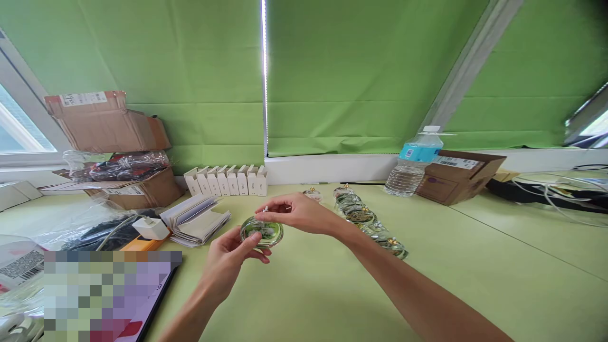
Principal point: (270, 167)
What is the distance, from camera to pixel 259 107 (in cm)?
50.4

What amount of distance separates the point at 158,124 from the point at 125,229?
428 mm

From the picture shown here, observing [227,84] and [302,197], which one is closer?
[302,197]

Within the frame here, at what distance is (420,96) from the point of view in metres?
0.61

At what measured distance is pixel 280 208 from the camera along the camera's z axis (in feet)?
0.90

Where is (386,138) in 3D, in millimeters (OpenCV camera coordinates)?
(550, -182, 705)

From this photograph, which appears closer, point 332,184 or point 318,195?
point 318,195

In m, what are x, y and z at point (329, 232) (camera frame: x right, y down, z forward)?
(0.079, 0.115, 0.200)

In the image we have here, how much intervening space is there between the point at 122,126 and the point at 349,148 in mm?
842

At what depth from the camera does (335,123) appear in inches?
25.18

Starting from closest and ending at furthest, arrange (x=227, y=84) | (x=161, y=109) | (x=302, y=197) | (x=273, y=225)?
(x=302, y=197)
(x=273, y=225)
(x=227, y=84)
(x=161, y=109)

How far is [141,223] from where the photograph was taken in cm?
32.4

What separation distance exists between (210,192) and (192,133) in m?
0.30

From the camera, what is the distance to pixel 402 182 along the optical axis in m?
0.54

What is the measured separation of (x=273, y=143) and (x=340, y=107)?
0.33 metres

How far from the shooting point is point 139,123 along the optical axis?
0.44 m

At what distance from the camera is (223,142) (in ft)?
1.84

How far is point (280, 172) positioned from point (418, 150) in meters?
0.45

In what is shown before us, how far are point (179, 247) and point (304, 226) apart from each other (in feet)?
1.12

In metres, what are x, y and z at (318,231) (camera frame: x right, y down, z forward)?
(0.067, 0.115, 0.204)

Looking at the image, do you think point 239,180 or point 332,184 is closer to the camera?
point 239,180

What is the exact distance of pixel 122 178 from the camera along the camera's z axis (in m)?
0.44

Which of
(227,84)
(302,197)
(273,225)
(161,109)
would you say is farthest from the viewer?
(161,109)
